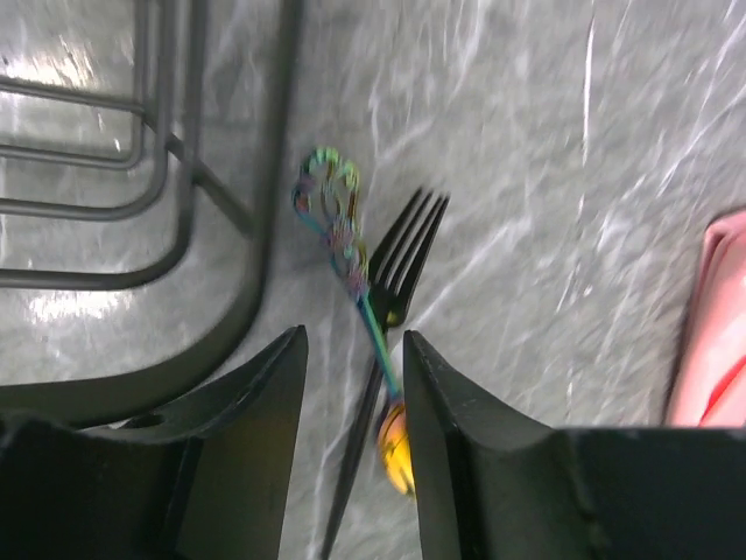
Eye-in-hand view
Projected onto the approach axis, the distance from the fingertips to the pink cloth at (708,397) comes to 0.067 m.
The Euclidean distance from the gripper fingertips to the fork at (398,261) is 0.063 m.
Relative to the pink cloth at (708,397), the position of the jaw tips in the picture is higher.
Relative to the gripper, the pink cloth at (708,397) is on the right.
